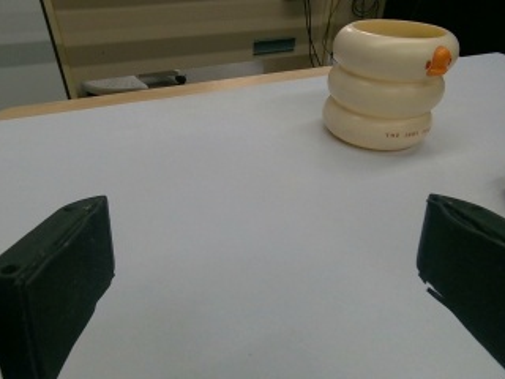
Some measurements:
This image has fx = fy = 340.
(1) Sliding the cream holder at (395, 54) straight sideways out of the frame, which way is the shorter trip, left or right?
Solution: right
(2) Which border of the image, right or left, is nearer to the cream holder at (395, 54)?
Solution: right
